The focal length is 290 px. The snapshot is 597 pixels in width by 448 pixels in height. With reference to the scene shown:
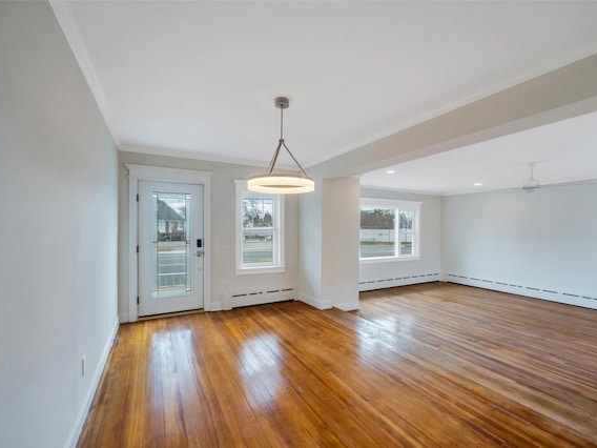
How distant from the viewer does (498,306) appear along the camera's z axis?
5.55 meters

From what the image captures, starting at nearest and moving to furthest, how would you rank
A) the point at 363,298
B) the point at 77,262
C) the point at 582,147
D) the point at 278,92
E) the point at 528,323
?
the point at 77,262 < the point at 278,92 < the point at 582,147 < the point at 528,323 < the point at 363,298

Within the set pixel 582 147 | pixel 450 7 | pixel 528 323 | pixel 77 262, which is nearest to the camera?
pixel 450 7

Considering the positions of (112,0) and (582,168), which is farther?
(582,168)

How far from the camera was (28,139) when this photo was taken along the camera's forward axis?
1272 millimetres

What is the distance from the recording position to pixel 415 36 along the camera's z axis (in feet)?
5.75

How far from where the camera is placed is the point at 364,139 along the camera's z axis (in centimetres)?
373

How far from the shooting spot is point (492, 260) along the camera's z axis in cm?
715

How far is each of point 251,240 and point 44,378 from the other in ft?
12.5

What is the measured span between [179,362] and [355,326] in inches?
91.6

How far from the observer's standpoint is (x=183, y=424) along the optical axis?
209 cm

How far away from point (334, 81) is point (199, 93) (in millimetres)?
1189

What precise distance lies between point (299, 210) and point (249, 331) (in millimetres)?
2419

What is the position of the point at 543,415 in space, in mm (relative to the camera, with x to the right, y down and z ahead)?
(1881, 1470, 2163)

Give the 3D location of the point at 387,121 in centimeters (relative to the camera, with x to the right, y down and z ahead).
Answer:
(96, -111, 310)

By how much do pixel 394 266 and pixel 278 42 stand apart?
652 cm

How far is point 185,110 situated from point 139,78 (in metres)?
0.63

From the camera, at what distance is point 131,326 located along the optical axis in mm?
4082

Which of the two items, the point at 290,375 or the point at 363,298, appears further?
the point at 363,298

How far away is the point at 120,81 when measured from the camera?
2387 mm

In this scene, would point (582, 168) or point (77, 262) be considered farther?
point (582, 168)

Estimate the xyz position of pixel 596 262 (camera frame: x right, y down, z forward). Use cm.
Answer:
(586, 75, 552)

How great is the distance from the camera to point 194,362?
302 cm
